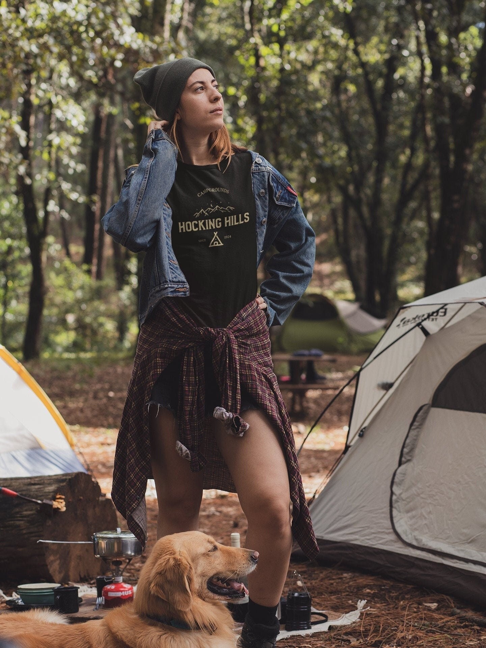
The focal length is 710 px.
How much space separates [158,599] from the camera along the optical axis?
226 cm

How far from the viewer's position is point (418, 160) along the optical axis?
930 inches

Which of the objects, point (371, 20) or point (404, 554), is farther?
point (371, 20)

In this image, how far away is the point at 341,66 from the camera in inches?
763

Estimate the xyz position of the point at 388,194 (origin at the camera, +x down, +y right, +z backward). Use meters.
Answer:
(-4.70, 5.28, -25.81)

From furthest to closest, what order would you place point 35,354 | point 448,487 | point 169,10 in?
1. point 35,354
2. point 169,10
3. point 448,487

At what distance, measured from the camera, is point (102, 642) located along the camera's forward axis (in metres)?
2.35

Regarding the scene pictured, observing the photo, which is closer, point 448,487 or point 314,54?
point 448,487

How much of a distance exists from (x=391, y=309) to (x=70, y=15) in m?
21.3

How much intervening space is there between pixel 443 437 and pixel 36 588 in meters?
2.46

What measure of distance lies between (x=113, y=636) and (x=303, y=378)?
8734 millimetres

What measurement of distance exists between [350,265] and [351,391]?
1160 cm

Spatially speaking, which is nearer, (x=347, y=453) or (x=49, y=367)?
(x=347, y=453)

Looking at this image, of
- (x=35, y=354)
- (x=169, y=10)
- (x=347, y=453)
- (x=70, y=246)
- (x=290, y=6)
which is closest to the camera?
(x=347, y=453)

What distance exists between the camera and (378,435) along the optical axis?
4.74 m

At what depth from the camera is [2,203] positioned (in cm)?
1712

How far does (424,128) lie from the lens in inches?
505

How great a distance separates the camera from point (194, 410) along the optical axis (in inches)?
99.8

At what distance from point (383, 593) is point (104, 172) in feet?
74.5

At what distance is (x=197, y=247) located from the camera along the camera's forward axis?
2.58m

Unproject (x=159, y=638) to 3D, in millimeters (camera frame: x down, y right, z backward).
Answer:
(984, -263, -2227)

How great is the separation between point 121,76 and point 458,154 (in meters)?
9.75

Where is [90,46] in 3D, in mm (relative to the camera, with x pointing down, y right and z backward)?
(-3187, -1752, -8172)
